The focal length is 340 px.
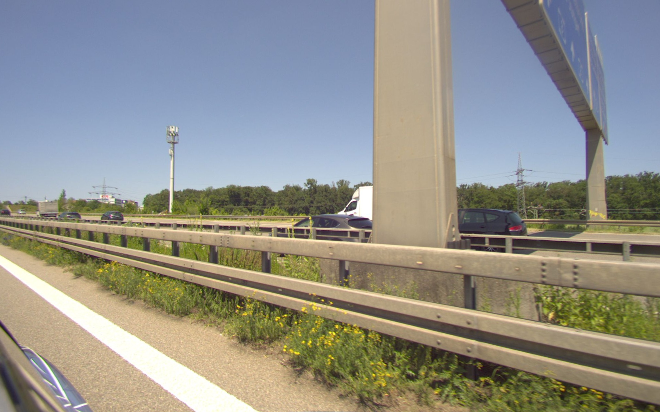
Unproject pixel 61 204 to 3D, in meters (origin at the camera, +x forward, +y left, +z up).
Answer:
(64.82, 49.75, 0.12)

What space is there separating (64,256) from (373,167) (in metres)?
9.99

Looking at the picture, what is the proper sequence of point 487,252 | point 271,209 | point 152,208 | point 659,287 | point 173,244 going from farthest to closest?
point 152,208, point 271,209, point 173,244, point 487,252, point 659,287

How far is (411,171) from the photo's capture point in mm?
4430

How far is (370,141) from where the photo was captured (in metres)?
4.91

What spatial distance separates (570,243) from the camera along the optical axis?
4.77 m

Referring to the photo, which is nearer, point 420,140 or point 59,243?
point 420,140

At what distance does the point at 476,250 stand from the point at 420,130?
216cm

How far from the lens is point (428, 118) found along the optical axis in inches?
170

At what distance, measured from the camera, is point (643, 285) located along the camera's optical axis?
2.01 m

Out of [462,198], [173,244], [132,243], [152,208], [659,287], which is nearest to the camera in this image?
[659,287]

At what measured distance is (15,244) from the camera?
14.0m

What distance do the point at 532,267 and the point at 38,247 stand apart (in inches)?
574

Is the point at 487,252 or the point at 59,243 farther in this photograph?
the point at 59,243

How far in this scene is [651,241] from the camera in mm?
4190

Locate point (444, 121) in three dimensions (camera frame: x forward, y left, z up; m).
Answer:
(4.22, -1.47, 1.00)

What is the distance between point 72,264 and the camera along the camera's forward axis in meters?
9.18

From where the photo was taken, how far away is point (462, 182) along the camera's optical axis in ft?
69.4

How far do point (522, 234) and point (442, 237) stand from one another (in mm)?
1709

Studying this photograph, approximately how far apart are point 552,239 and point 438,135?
2.38m

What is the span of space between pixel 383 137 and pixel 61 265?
30.7ft

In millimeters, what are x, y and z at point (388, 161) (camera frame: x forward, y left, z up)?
(4671, -867, 578)

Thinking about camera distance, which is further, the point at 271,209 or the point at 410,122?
the point at 271,209
